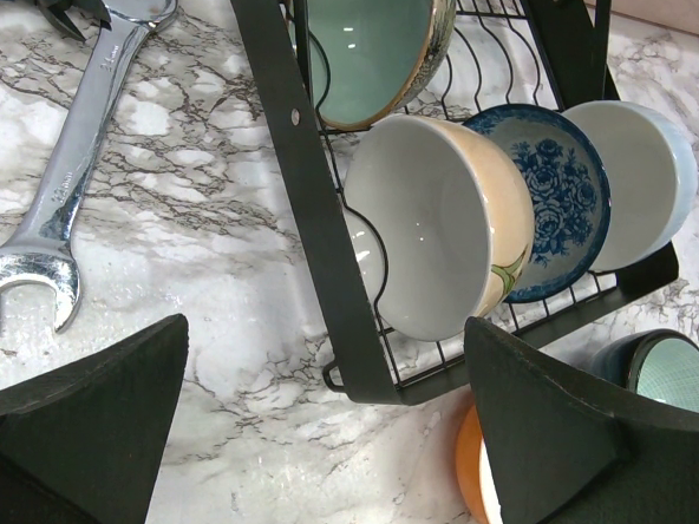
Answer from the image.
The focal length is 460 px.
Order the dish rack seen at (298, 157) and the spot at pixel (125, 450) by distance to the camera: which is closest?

the spot at pixel (125, 450)

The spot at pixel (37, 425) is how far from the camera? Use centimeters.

7.5 cm

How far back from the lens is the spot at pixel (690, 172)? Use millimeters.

288 mm

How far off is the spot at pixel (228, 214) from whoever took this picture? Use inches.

10.7 in

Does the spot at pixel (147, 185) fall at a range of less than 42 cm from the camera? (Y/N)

Y

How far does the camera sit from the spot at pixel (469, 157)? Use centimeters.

19.9 cm

